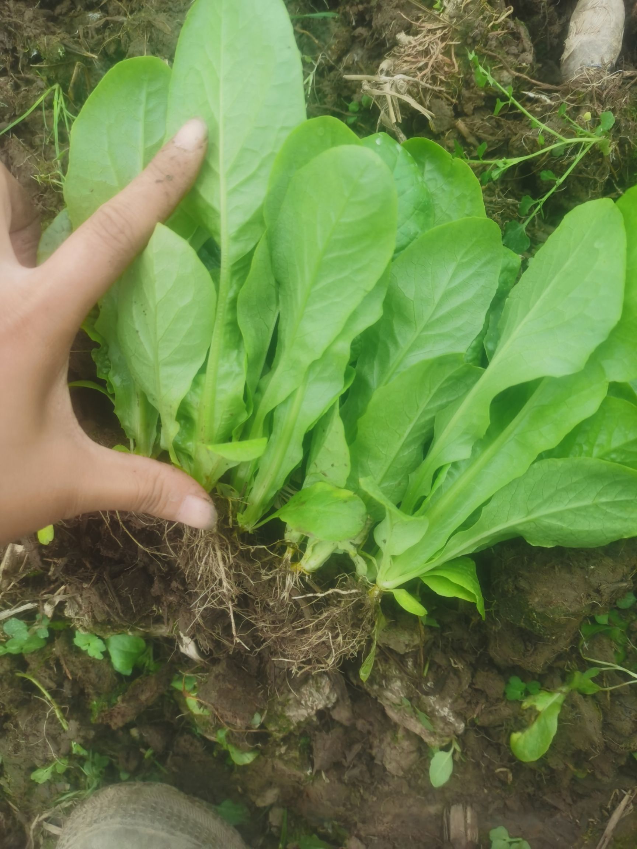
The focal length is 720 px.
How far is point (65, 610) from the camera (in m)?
0.35
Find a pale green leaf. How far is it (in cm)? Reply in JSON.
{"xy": [541, 327], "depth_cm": 26.3}
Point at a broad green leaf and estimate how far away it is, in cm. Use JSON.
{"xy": [95, 185], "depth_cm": 26.7}
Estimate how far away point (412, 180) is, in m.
0.28
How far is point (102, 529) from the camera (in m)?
0.33
